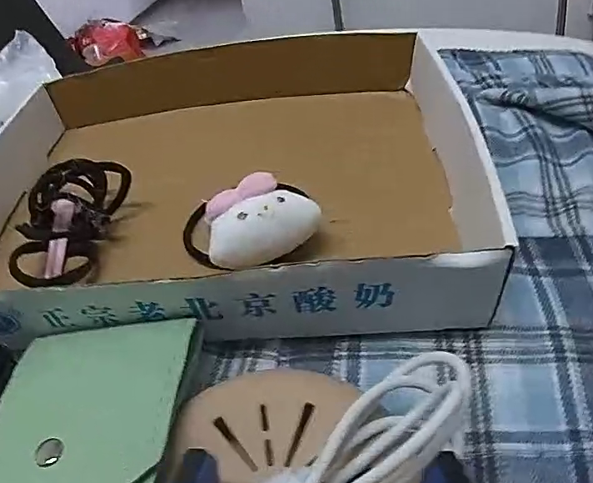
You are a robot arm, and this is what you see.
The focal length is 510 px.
How far into the scene is the surface at (325, 19), counting from the camera?
=> approximately 1.290 m
Is it the case that the surface at (144, 123) lies farther from the camera than the surface at (471, 420)? Return a boolean.
=> true
the camera and the surface at (473, 431) more than 0.06 m apart? Return a boolean.
=> true
